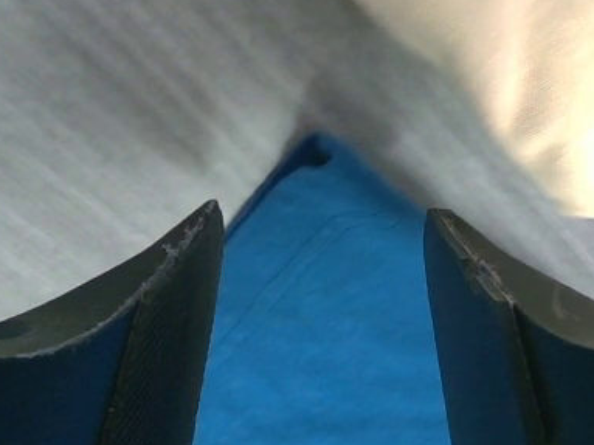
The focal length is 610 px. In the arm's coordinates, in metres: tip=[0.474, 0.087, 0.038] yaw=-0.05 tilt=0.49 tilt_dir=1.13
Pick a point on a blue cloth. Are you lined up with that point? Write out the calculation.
Blue cloth: at (324, 416)
Spot straight below the gripper: (312, 179)
Error right in the picture: about 0.003 m
Error up in the picture: about -0.094 m
Picture right, in the arm's axes = (cos(yaw), sin(yaw)) = (cos(-0.05), sin(-0.05)) = (0.999, -0.050)
Picture up, in the arm's axes = (-sin(yaw), cos(yaw)) = (0.050, 0.999)
Move = error right * picture right + error up * picture up = 0.003 * (0.999, -0.050) + (-0.094) * (0.050, 0.999) = (-0.002, -0.094) m
Goal = tip + move = (0.474, 0.087) + (-0.002, -0.094) = (0.472, -0.007) m
Distance to move = sqrt((-0.002)^2 + (-0.094)^2) = 0.094 m
Lined up (within 0.02 m)? 0.094 >= 0.02, so no
